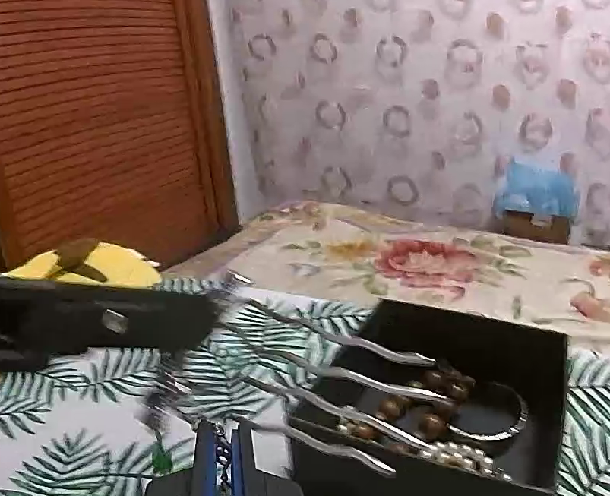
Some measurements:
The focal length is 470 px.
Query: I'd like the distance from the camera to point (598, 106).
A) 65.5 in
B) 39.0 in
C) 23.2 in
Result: A
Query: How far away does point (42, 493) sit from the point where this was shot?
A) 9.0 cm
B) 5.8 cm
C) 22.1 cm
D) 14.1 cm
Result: C
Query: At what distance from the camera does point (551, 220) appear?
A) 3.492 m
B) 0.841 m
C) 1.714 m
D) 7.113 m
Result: C
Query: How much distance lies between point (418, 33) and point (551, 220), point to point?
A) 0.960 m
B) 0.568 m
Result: A
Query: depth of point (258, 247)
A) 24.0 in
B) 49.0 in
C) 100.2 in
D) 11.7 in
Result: B
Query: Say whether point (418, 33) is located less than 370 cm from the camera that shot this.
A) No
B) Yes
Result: B
